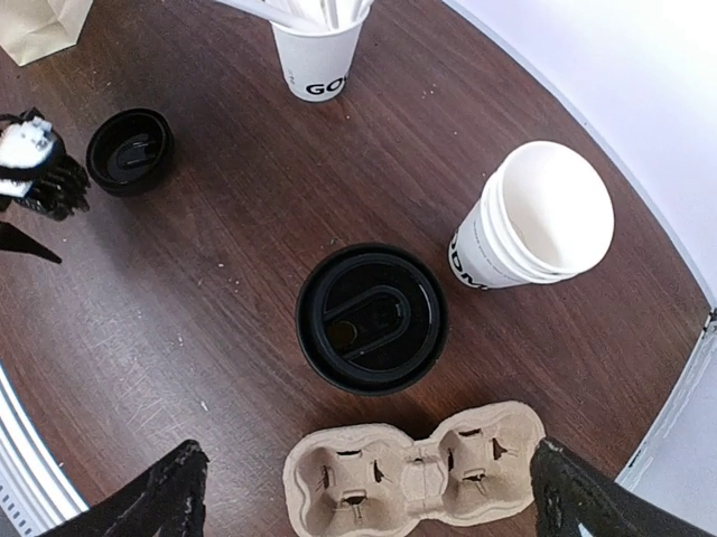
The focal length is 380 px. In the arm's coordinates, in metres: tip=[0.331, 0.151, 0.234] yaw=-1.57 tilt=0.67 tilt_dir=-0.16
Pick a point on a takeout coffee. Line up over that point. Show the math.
Takeout coffee: pixel (372, 318)
Where the gripper would land: (337, 396)
Error right in the image ≈ 0.015 m
Error up in the image ≈ 0.053 m
Image right, in the arm's axes = (cos(yaw), sin(yaw)) = (cos(-1.57), sin(-1.57)) = (0.001, -1.000)
Image up, in the arm's axes = (-sin(yaw), cos(yaw)) = (1.000, 0.001)
Move = error right × image right + error up × image up = 0.015 × (0.001, -1.000) + 0.053 × (1.000, 0.001) = (0.053, -0.015) m
Target = tip + move = (0.331, 0.151) + (0.053, -0.015) = (0.384, 0.136) m
Distance to move = √(0.053² + (-0.015)²) = 0.055 m
Lined up to begin with (within 0.02 m)? 0.055 ≥ 0.02, so no
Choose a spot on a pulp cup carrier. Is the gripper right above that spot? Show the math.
Pulp cup carrier: pixel (415, 470)
Where the gripper would land: (337, 396)
Error right in the image ≈ 0.056 m
Error up in the image ≈ -0.058 m
Image right, in the arm's axes = (cos(yaw), sin(yaw)) = (cos(-1.57), sin(-1.57)) = (0.001, -1.000)
Image up, in the arm's axes = (-sin(yaw), cos(yaw)) = (1.000, 0.001)
Move = error right × image right + error up × image up = 0.056 × (0.001, -1.000) + (-0.058) × (1.000, 0.001) = (-0.058, -0.056) m
Target = tip + move = (0.331, 0.151) + (-0.058, -0.056) = (0.273, 0.095) m
Distance to move = √((-0.058)² + (-0.056)²) = 0.081 m
Lined up (within 0.02 m)? 0.081 ≥ 0.02, so no
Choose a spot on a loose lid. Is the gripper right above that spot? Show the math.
Loose lid: pixel (129, 151)
Where the gripper would land: (337, 396)
Error right in the image ≈ -0.208 m
Error up in the image ≈ 0.221 m
Image right, in the arm's axes = (cos(yaw), sin(yaw)) = (cos(-1.57), sin(-1.57)) = (0.001, -1.000)
Image up, in the arm's axes = (-sin(yaw), cos(yaw)) = (1.000, 0.001)
Move = error right × image right + error up × image up = -0.208 × (0.001, -1.000) + 0.221 × (1.000, 0.001) = (0.221, 0.208) m
Target = tip + move = (0.331, 0.151) + (0.221, 0.208) = (0.552, 0.359) m
Distance to move = √(0.221² + 0.208²) = 0.303 m
Lined up (within 0.02 m)? 0.303 ≥ 0.02, so no
